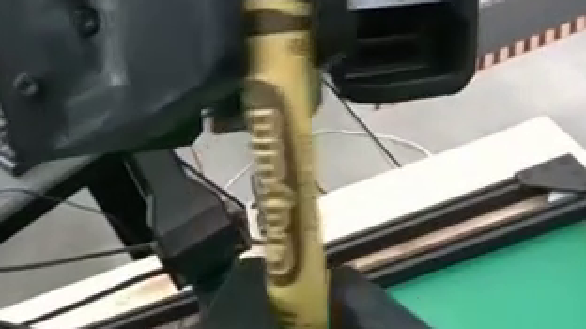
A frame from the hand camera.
[INFO] depth of the yellow crayon @ x=271, y=132: 0.09 metres
[INFO] point x=489, y=57 or point x=168, y=190 in front: point x=168, y=190
[INFO] depth at point x=543, y=94: 2.23 metres
[INFO] more remote of point x=489, y=196 and point x=508, y=79: point x=508, y=79
[INFO] farther from camera (point x=419, y=132 vs point x=181, y=10): point x=419, y=132
[INFO] the yellow crayon @ x=271, y=132 distance from point x=489, y=196: 0.59 metres
